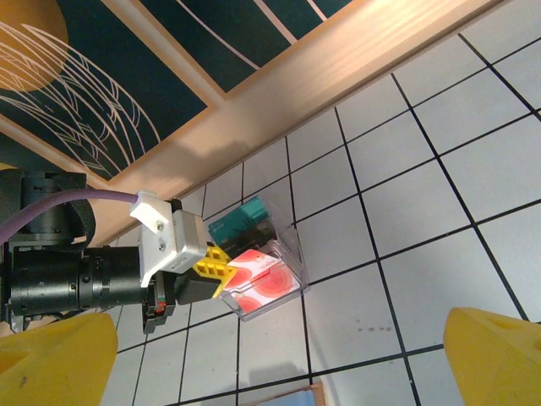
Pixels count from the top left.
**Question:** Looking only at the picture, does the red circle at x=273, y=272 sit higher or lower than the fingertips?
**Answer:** Higher

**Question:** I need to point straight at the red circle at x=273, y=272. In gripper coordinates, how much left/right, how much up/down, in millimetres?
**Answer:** Right: 1 millimetre and down: 176 millimetres

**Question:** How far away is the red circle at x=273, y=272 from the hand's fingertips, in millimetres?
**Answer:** Around 308 millimetres

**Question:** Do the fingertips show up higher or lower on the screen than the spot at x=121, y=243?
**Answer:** Lower

